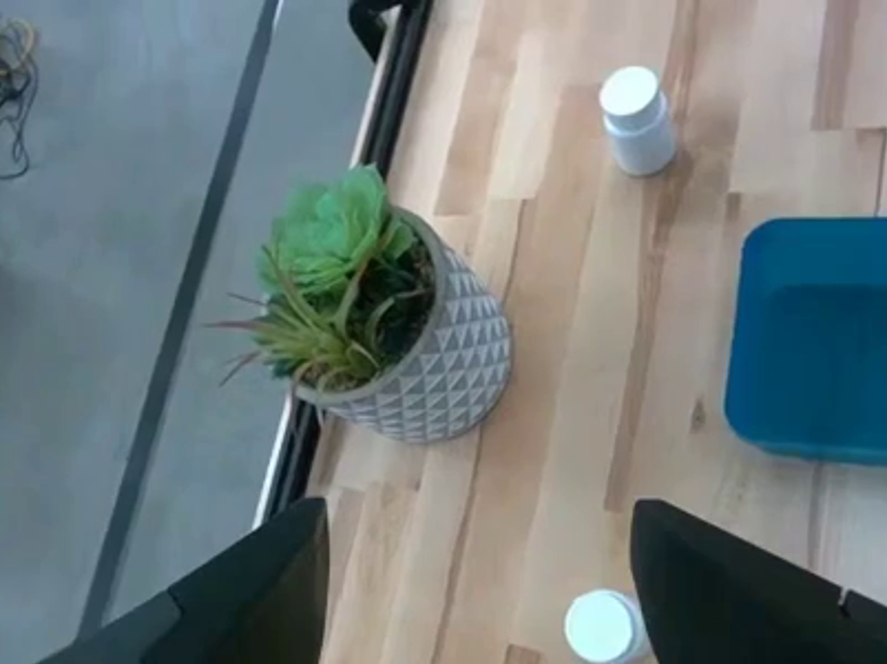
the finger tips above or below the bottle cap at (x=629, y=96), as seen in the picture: below
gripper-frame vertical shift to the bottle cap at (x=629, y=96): 8.6 centimetres up
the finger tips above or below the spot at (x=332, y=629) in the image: above
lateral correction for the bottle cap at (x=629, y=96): right
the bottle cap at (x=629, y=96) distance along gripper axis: 39.6 centimetres
